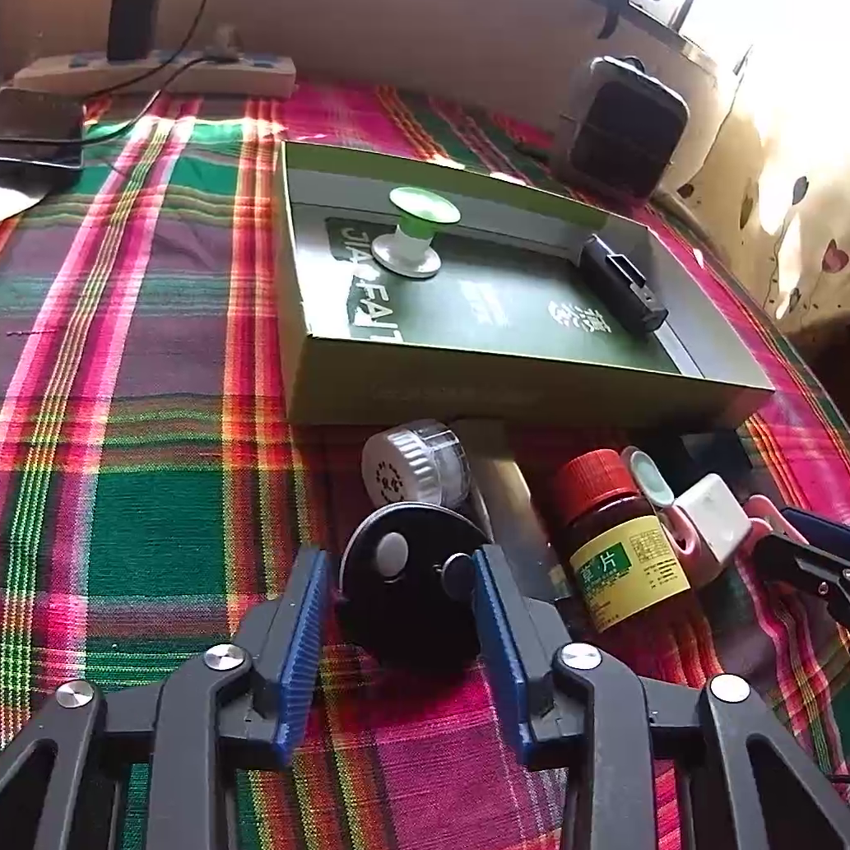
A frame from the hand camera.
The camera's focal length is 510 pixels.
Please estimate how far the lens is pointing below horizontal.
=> 46 deg
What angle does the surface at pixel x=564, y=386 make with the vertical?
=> 1 deg
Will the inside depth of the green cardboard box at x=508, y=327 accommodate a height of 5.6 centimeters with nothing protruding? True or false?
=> false
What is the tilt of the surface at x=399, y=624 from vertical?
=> 58 deg
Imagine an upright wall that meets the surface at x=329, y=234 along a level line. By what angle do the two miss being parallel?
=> 89 deg
